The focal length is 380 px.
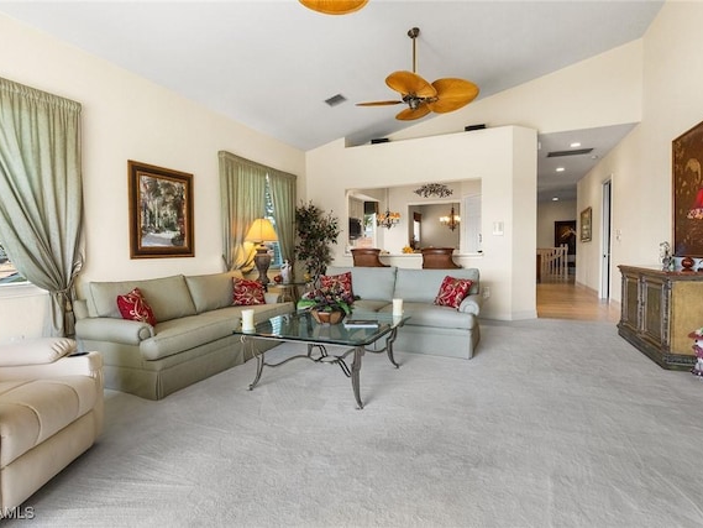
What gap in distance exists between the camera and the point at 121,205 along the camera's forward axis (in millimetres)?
3749

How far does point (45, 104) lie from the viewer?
9.99 feet

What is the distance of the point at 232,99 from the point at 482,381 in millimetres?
4293

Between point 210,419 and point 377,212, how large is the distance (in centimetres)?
855

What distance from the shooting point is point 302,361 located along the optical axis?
374 centimetres

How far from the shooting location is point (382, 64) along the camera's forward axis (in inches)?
188

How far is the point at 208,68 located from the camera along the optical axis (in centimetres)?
401

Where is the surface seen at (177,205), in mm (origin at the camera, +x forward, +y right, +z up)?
(4361, -2033, 677)

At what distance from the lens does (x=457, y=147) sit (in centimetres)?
615

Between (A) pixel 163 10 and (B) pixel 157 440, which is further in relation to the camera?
(A) pixel 163 10

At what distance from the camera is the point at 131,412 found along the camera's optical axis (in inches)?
103

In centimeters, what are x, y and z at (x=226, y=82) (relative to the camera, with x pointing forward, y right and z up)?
(434, -145, 210)

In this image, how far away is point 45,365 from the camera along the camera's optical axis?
79.9 inches

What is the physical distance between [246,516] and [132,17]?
146 inches

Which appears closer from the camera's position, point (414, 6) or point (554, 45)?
point (414, 6)

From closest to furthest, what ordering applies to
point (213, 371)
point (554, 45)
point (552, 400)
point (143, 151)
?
1. point (552, 400)
2. point (213, 371)
3. point (143, 151)
4. point (554, 45)

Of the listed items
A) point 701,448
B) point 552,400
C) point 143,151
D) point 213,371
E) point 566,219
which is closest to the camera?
point 701,448

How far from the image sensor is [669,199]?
186 inches

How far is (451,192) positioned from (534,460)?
8639mm

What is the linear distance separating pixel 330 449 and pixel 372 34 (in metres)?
4.14

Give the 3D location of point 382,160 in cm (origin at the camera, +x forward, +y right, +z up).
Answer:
(669, 54, 184)

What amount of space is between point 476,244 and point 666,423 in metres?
7.13
